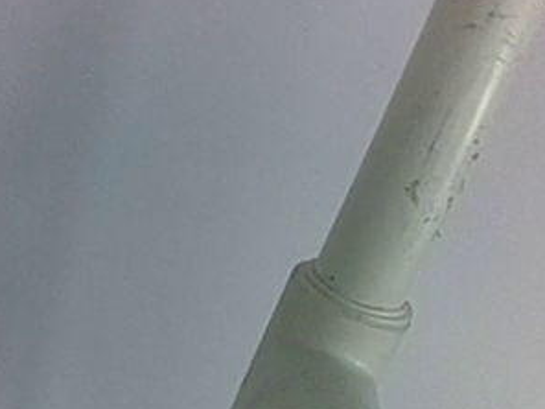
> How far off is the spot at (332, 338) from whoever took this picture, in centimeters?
16.1 cm or so.
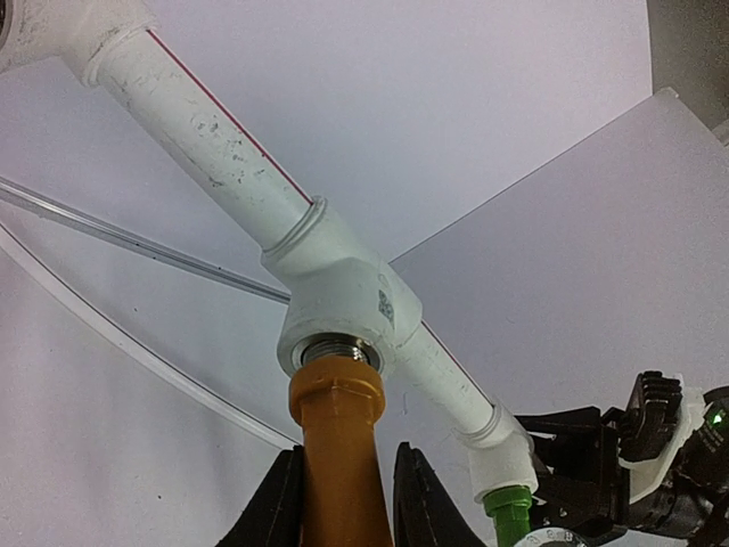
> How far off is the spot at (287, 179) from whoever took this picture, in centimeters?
12.7 cm or so.
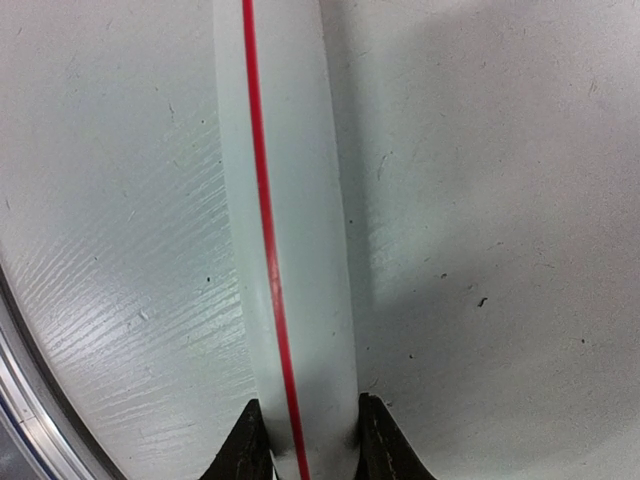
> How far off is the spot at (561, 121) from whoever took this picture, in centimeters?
7.4 cm or so.
